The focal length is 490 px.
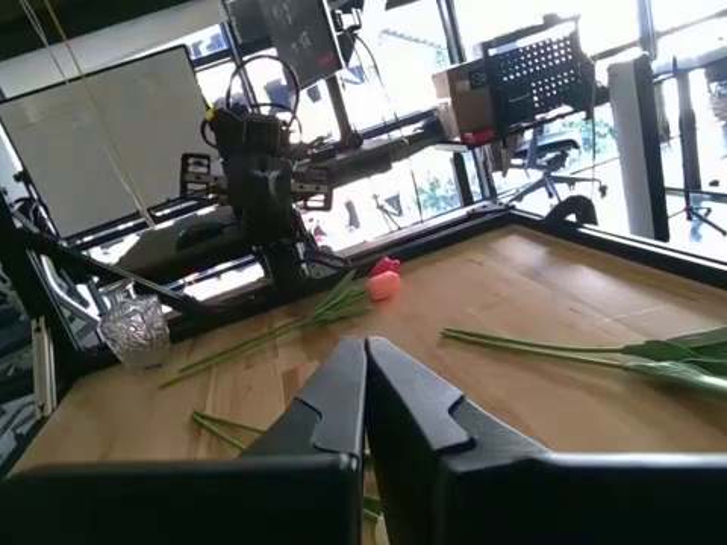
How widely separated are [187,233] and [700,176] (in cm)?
307.2

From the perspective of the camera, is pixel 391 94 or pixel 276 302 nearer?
pixel 276 302

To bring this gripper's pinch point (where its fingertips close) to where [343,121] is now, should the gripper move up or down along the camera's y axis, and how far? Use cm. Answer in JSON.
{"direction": "up", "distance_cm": 47.0}

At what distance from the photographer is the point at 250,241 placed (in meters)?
0.735

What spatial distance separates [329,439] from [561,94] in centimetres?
263.9

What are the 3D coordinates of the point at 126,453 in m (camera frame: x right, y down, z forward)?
(-0.241, 0.184, 0.479)

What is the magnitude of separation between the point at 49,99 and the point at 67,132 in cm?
22.2

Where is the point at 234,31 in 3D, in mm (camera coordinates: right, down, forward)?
(-924, -1719, 3425)

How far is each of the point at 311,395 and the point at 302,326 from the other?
1.947 ft

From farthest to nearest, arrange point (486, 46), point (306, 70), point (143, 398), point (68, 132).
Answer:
point (68, 132), point (486, 46), point (306, 70), point (143, 398)

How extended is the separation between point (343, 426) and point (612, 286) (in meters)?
0.525

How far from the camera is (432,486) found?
6.4 centimetres

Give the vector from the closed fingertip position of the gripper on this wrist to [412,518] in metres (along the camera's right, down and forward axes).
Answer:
(0.005, 0.017, -0.038)

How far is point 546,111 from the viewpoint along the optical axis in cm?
239.0

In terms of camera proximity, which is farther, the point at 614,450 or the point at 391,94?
the point at 391,94

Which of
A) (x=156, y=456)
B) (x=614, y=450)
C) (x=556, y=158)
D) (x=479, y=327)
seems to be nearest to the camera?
(x=614, y=450)

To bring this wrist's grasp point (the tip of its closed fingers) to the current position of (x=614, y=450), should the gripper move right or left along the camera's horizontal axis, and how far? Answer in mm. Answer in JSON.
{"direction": "right", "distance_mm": 156}

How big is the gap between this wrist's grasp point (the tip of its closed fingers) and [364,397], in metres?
0.034

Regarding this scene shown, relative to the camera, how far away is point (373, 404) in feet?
0.291

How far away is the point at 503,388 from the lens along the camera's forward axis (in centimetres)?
41.4

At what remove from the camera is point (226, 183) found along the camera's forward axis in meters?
0.569

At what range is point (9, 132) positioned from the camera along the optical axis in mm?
2823

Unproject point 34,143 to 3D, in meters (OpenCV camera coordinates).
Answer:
(-2.025, -0.797, 2.852)

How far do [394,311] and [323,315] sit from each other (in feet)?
0.325

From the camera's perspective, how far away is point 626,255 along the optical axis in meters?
0.581

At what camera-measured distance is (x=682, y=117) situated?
9.334ft

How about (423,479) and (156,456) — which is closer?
(423,479)
